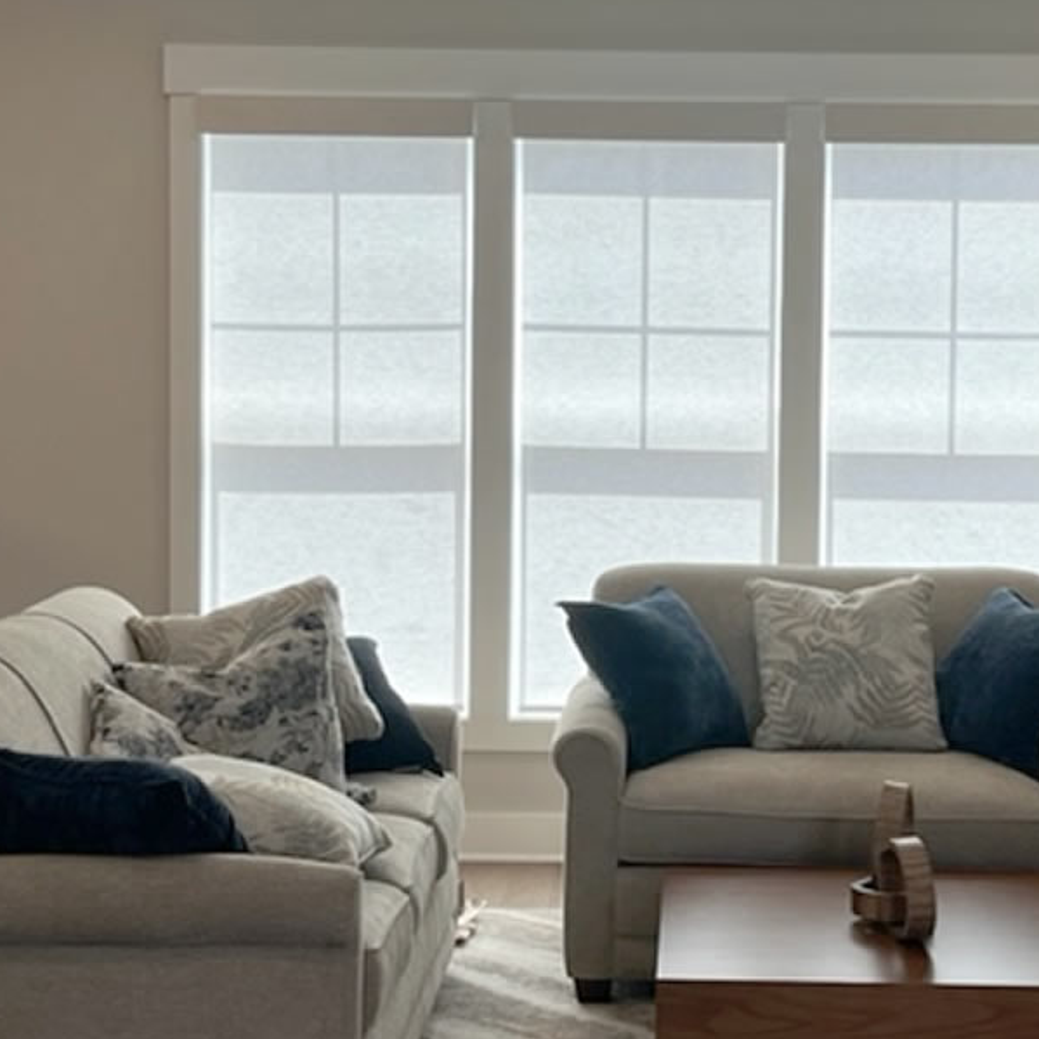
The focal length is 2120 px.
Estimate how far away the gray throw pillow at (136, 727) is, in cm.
394.7
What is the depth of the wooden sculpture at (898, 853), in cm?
402.0
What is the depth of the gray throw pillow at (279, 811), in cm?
353.3
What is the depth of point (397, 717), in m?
4.71
